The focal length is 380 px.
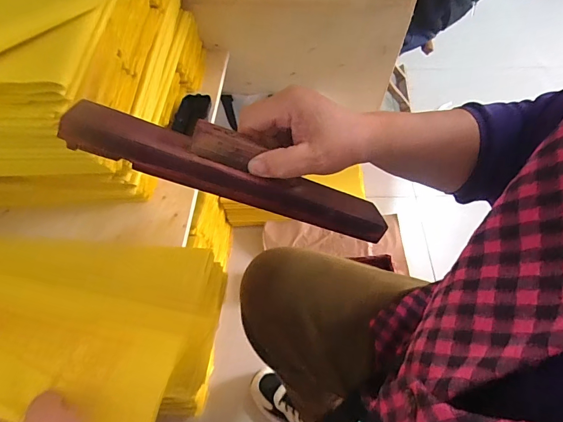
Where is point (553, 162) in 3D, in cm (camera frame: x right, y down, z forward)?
(15.6, -2.8, 20.6)

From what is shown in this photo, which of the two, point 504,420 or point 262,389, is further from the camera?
point 262,389

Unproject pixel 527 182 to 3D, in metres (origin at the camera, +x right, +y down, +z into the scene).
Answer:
(0.148, -0.017, 0.218)

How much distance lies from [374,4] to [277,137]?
52.6 cm

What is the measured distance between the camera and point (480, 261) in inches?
9.06

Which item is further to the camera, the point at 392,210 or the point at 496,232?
the point at 392,210

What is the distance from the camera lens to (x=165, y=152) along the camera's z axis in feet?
0.88

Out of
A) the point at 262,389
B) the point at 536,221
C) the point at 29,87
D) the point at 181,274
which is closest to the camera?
the point at 536,221

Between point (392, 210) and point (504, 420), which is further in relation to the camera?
point (392, 210)

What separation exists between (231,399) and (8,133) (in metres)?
0.64

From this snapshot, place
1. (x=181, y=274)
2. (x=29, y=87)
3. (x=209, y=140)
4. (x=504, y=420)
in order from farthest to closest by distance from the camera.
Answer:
(x=181, y=274)
(x=29, y=87)
(x=209, y=140)
(x=504, y=420)

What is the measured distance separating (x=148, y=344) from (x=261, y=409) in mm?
526

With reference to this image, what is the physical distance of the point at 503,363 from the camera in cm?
18.8

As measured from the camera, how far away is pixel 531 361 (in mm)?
180

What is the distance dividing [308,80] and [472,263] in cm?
76.8

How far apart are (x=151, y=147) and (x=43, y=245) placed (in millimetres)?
310

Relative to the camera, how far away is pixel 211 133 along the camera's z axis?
0.27m

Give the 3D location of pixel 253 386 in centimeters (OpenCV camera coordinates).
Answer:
(-5.4, 35.2, 78.4)

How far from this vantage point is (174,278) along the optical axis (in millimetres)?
424

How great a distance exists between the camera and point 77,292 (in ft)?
1.35

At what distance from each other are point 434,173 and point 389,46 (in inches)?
21.84

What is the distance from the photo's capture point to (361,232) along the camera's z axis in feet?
1.06

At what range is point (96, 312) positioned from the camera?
379 millimetres
